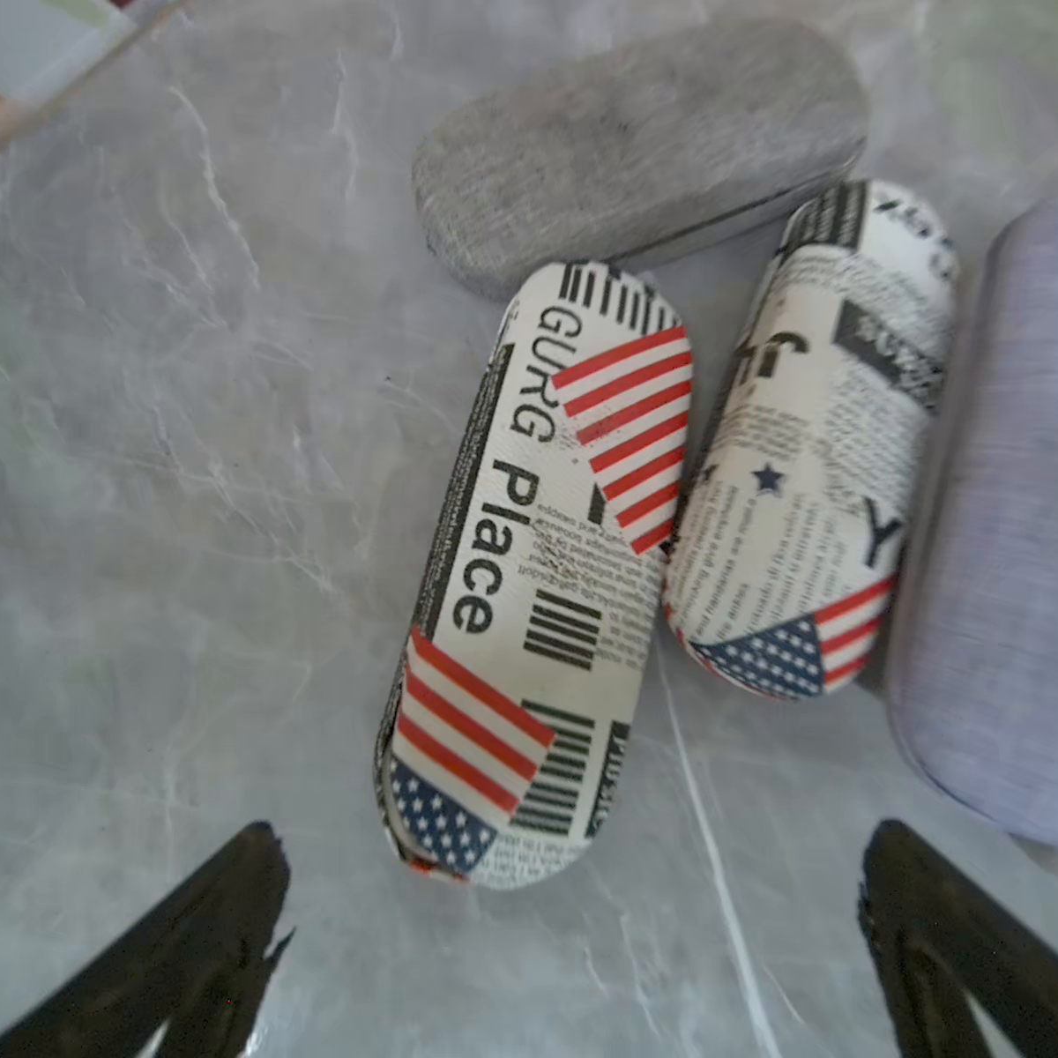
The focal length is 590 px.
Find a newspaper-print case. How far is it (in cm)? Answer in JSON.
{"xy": [525, 569], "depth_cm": 14.8}
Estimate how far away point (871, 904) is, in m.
0.09
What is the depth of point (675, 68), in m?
0.19
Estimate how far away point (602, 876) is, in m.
0.16
